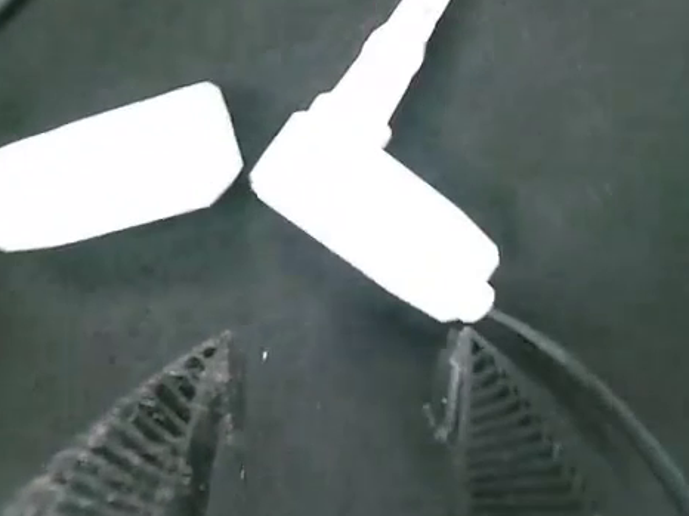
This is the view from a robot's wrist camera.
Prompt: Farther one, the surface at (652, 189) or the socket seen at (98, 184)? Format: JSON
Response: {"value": "surface at (652, 189)"}

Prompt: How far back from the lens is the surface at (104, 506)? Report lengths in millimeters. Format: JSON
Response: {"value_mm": 87}

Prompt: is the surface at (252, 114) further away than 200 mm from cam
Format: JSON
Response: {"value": false}

